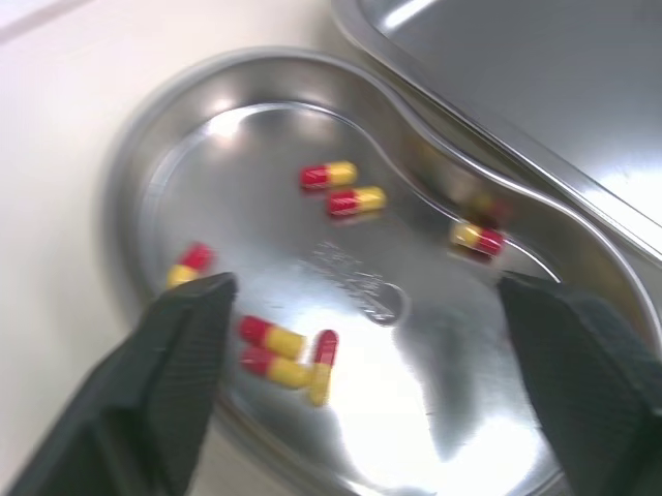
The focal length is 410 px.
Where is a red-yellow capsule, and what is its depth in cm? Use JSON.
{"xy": [286, 372], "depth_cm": 11.8}
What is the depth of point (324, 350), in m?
0.123
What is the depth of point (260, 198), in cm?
15.0
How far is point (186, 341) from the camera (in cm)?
6.9
